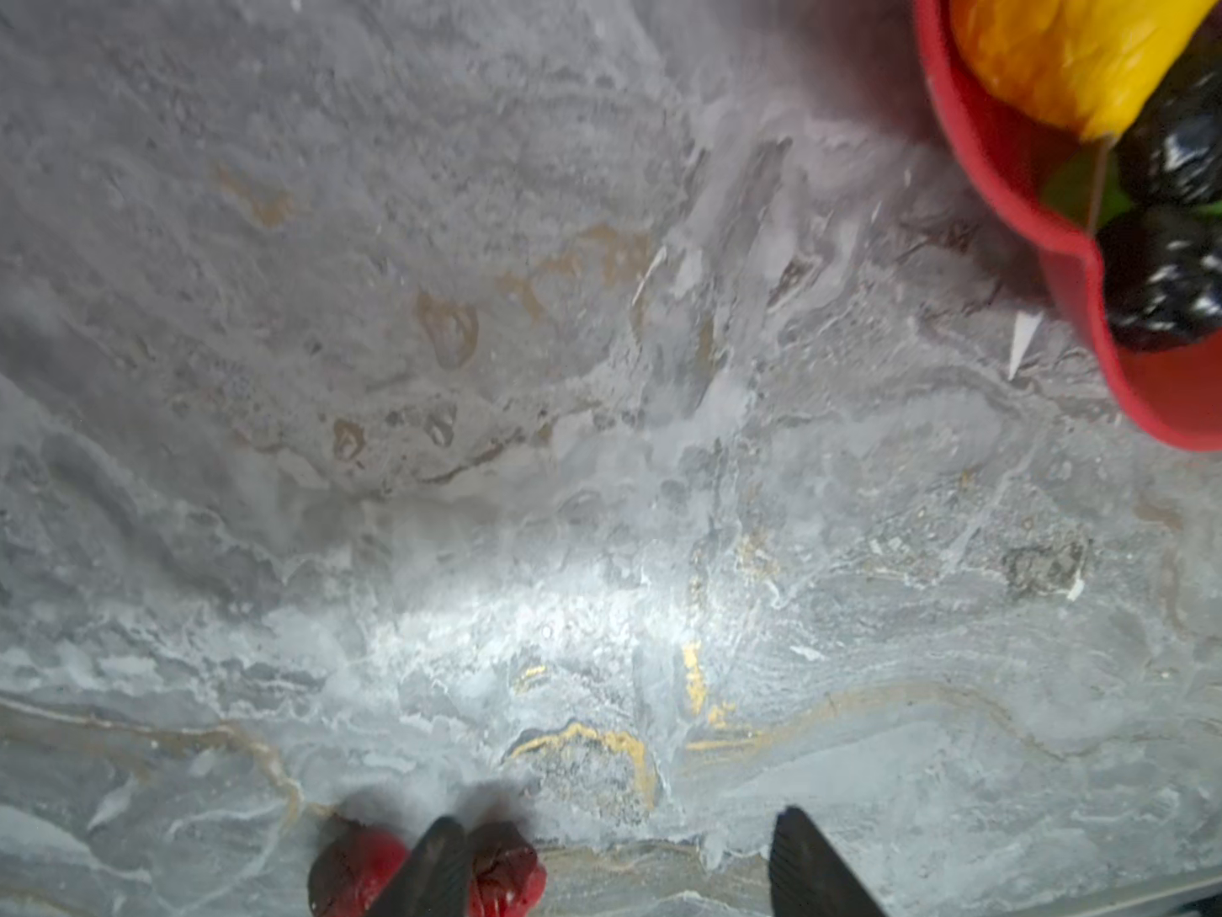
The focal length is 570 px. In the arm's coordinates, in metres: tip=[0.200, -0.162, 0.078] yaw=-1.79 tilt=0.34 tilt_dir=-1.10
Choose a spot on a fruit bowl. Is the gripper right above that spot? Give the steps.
Fruit bowl: at (1203, 402)
Where the gripper would land: (546, 652)
Gap right in the image ≈ 0.153 m
Gap up in the image ≈ 0.065 m
Image right, in the arm's axes = (cos(yaw), sin(yaw)) = (cos(-1.79), sin(-1.79)) = (-0.217, -0.976)
Image up, in the arm's axes = (-sin(yaw), cos(yaw)) = (0.976, -0.217)
Move = gap right × image right + gap up × image up = 0.153 × (-0.217, -0.976) + 0.065 × (0.976, -0.217) = (0.030, -0.163) m
Goal = tip + move = (0.200, -0.162) + (0.030, -0.163) = (0.230, -0.325) m
Length of the move = √(0.030² + (-0.163)²) = 0.166 m
Lined up (within 0.02 m)? 0.166 ≥ 0.02, so no
